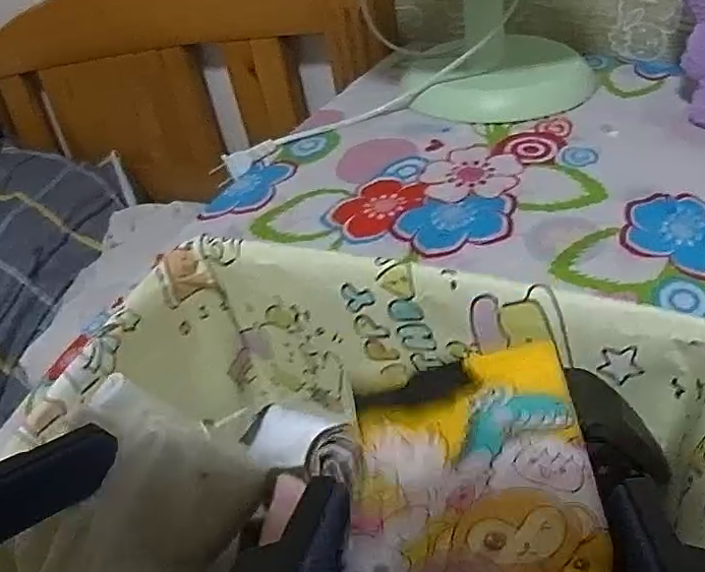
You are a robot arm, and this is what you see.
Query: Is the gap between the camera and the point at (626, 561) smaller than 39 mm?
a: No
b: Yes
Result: a
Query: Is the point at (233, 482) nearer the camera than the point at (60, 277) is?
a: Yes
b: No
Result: a
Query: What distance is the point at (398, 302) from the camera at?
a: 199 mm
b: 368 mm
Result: a
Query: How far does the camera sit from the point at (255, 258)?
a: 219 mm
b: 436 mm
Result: a
